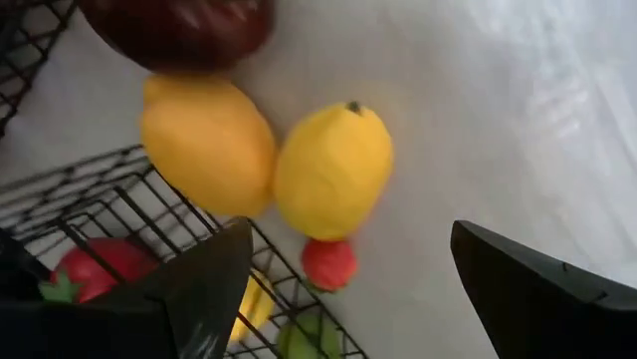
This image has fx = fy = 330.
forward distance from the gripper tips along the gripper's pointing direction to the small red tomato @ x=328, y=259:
58 millimetres
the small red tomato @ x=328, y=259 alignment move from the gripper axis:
left: 7 millimetres, down: 48 millimetres
